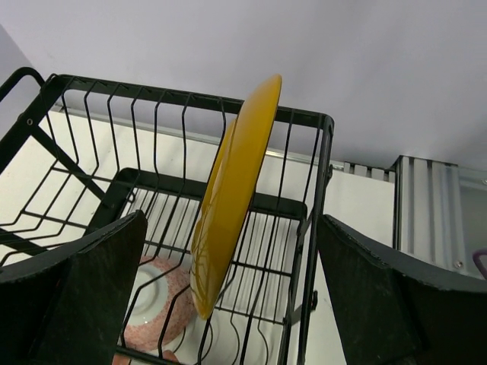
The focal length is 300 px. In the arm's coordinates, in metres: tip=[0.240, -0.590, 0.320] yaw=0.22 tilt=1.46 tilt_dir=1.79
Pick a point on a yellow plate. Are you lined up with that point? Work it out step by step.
Yellow plate: at (236, 171)
Where the gripper would land, going straight down: (230, 219)
Gap right in the picture ≈ 0.004 m
Gap up in the picture ≈ 0.004 m
Picture right, in the arm's axes = (cos(yaw), sin(yaw)) = (cos(0.22), sin(0.22)) = (0.976, 0.218)
Picture up, in the arm's axes = (-sin(yaw), cos(yaw)) = (-0.218, 0.976)
Move = gap right × picture right + gap up × picture up = 0.004 × (0.976, 0.218) + 0.004 × (-0.218, 0.976) = (0.003, 0.005) m
New position = tip + move = (0.240, -0.590) + (0.003, 0.005) = (0.243, -0.585) m
Length of the move = √(0.003² + 0.005²) = 0.006 m
Lined up (within 0.02 m)? 0.006 < 0.02, so yes
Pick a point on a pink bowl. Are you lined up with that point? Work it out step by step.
Pink bowl: at (151, 309)
Where the gripper would land, going straight down: (230, 219)
Gap right in the picture ≈ -0.104 m
Gap up in the picture ≈ -0.003 m
Picture right, in the arm's axes = (cos(yaw), sin(yaw)) = (cos(0.22), sin(0.22)) = (0.976, 0.218)
Picture up, in the arm's axes = (-sin(yaw), cos(yaw)) = (-0.218, 0.976)
Move = gap right × picture right + gap up × picture up = -0.104 × (0.976, 0.218) + (-0.003) × (-0.218, 0.976) = (-0.101, -0.026) m
New position = tip + move = (0.240, -0.590) + (-0.101, -0.026) = (0.139, -0.616) m
Length of the move = √((-0.101)² + (-0.026)²) = 0.104 m
Lined up (within 0.02 m)? 0.104 ≥ 0.02, so no
